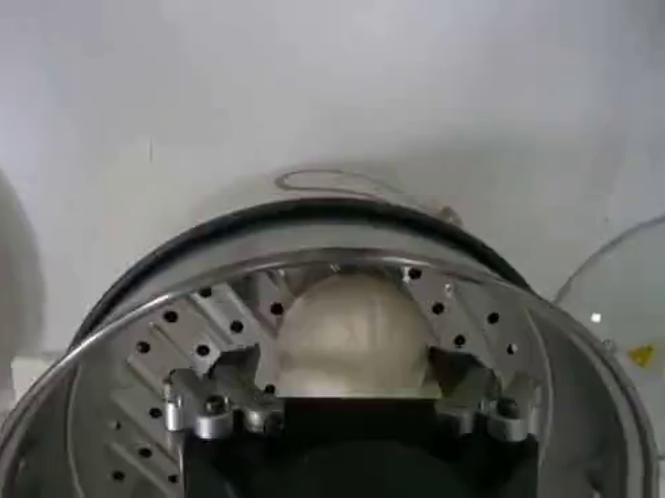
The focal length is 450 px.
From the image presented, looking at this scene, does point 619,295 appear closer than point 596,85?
No

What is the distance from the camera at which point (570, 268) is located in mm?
429

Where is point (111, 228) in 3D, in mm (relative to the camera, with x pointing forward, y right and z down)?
(354, -176, -17)

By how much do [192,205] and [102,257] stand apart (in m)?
0.087

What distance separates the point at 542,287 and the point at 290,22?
323 millimetres

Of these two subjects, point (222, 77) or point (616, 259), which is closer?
point (222, 77)

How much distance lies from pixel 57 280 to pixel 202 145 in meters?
0.165

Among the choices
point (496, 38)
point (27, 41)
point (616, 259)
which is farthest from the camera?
point (616, 259)

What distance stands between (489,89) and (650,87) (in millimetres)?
144

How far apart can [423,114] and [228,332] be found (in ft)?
0.777

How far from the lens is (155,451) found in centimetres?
24.8

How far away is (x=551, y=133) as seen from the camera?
1.257 ft

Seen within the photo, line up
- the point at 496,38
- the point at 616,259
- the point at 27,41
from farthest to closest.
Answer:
the point at 616,259 → the point at 496,38 → the point at 27,41

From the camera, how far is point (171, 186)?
0.351m

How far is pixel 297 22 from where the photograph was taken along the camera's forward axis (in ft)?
1.071

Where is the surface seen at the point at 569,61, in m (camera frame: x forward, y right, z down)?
(0.365, 0.191, -0.151)

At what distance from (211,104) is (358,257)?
22.7 centimetres

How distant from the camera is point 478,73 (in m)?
0.358

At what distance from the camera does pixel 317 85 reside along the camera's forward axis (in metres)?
0.343

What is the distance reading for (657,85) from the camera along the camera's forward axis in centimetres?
38.3

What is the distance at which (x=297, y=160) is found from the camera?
359 mm

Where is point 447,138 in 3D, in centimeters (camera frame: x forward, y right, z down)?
(37.1, 9.4, -9.0)

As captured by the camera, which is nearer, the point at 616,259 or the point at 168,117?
the point at 168,117
